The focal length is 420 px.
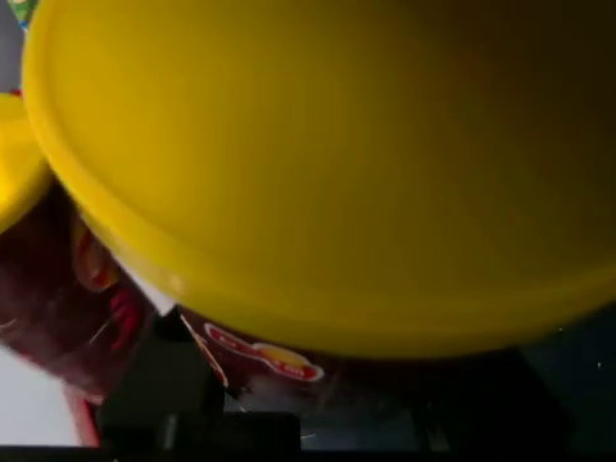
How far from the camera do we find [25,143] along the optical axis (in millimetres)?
113

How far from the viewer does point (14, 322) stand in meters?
0.128

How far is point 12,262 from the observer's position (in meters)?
0.112

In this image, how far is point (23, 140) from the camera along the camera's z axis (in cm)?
11.3

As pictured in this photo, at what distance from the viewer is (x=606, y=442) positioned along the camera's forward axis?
0.853 feet

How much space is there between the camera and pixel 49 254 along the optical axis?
0.120 metres
